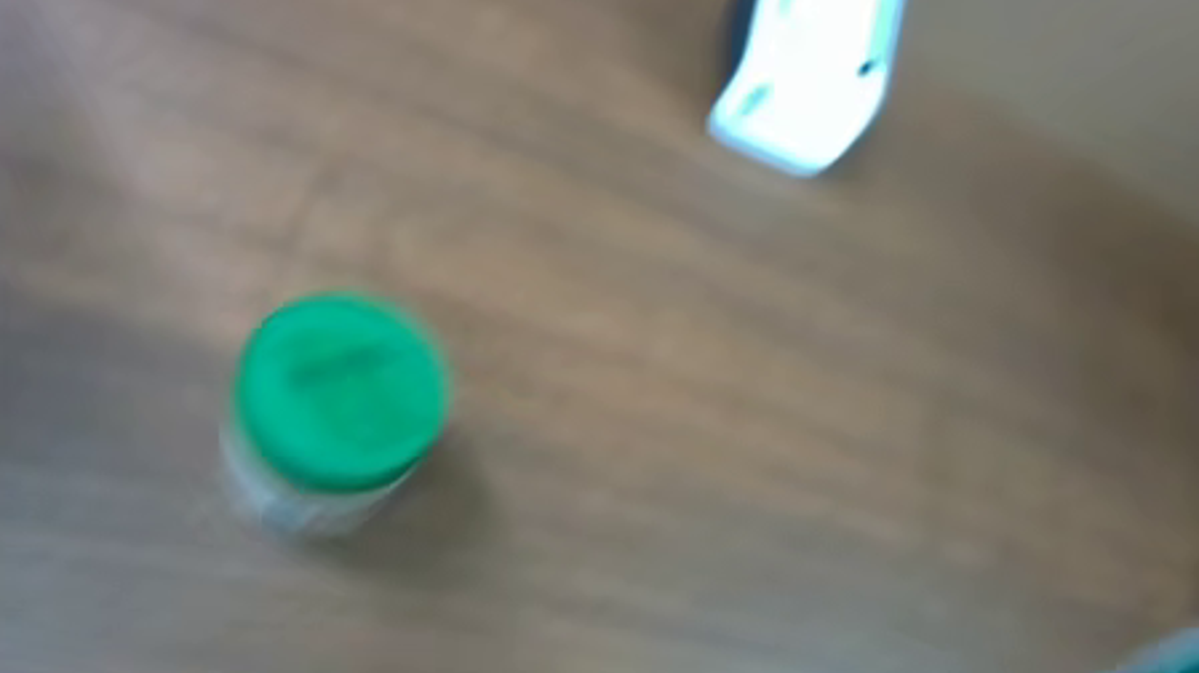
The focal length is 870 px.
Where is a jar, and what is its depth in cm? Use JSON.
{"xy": [343, 393], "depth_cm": 28.0}
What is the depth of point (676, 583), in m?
0.413
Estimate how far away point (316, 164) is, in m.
0.395
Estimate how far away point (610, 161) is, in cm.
48.1
